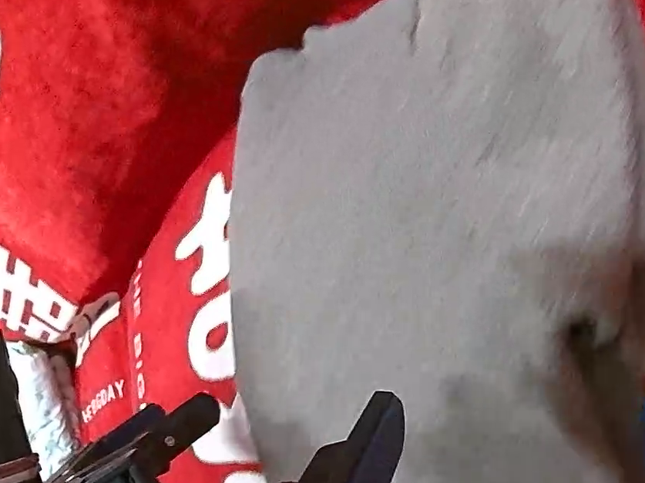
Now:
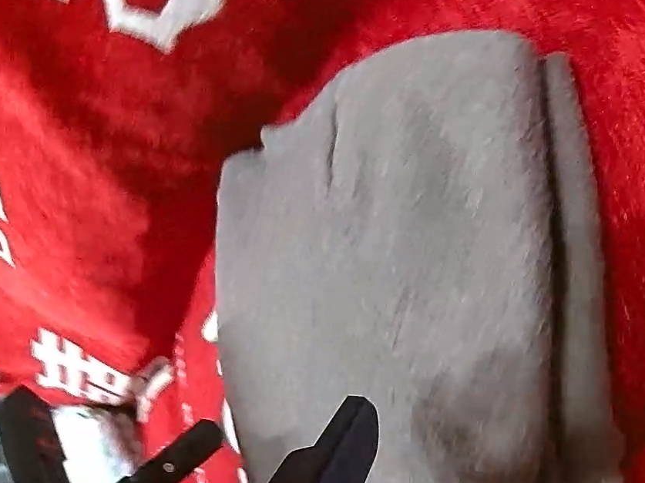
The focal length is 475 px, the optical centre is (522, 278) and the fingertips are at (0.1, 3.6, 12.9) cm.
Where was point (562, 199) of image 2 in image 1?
[639, 89]
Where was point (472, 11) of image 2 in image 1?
out of view
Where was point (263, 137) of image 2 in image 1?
[306, 37]
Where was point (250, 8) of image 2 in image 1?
out of view
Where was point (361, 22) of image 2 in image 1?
out of view
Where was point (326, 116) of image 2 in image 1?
[405, 5]
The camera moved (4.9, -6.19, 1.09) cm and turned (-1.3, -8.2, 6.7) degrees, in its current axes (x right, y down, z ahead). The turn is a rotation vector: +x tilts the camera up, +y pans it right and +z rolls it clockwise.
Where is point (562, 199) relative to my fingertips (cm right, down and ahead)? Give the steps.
In image 1: (639, 89)
Lens distortion: too large to triangulate
Estimated depth ≈ 16.5 cm
Right of the camera = (x − centre x) × depth ÷ focal length = (562 − 522) × 16.5 ÷ 475 = 1.4 cm
Down from the camera = (y − centre y) × depth ÷ focal length = (199 − 278) × 16.5 ÷ 475 = -2.7 cm
Offset = (right, down, depth) − fingertips = (1.4, -2.7, 16.5) − (0.1, 3.6, 12.9) = (1.3, -6.3, 3.6) cm
Between the fingers? no
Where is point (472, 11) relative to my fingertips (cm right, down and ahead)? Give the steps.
In image 1: out of view, so can't triangulate
Estimated depth ≈ 20.0 cm
Right of the camera ≈ -2.4 cm
Down from the camera ≈ -12.7 cm
Offset = (right, down, depth) − fingertips = (-2.4, -12.7, 20.0) − (0.1, 3.6, 12.9) = (-2.5, -16.3, 7.1) cm
Between the fingers? no
